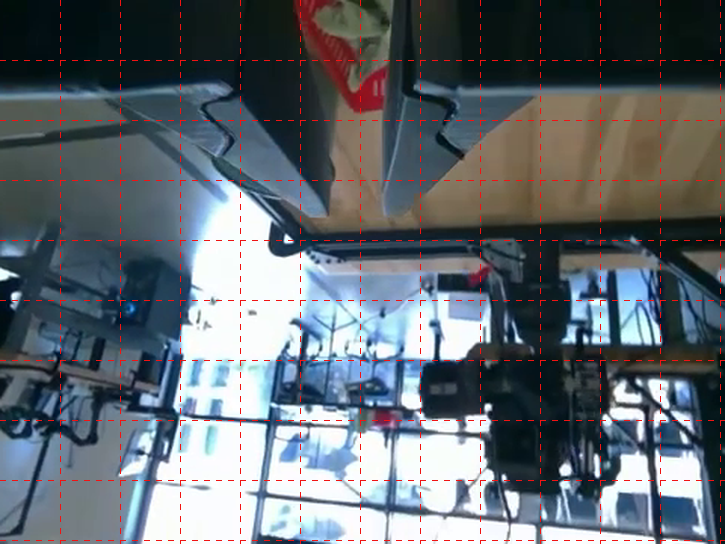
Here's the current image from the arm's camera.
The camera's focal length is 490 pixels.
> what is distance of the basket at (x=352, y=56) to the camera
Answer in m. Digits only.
0.37
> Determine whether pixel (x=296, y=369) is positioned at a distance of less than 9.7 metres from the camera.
Yes.
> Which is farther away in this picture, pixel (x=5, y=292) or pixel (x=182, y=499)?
pixel (x=182, y=499)
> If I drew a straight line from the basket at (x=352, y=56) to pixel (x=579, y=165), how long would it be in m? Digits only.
0.32
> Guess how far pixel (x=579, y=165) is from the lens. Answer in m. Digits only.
0.55
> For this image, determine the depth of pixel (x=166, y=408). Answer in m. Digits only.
3.91
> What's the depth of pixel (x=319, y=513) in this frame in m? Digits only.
4.46
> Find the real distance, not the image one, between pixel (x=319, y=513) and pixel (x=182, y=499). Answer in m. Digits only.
1.31
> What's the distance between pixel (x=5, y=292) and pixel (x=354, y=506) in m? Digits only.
3.18
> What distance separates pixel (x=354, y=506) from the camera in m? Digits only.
4.41
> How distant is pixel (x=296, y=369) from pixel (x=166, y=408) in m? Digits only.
1.21
